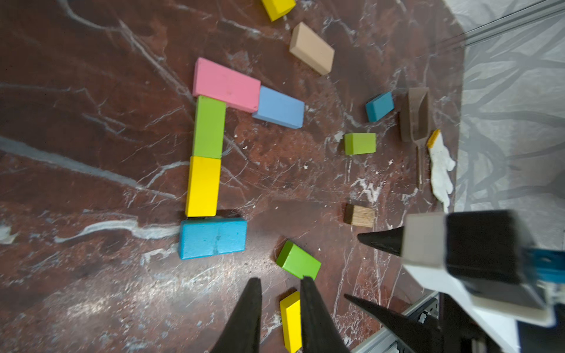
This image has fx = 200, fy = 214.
Where does the yellow block seen at (204, 167) sit, left or right, with respect to the gripper?
=> left
Where does the pink block seen at (220, 83) sit, left or right, with respect to the gripper?
=> left
Where does the green block seen at (295, 260) sit, left or right, with respect to the gripper?
=> right
how much distance between gripper fingers and the pale blue block seen at (281, 109)
=> 6.8 in
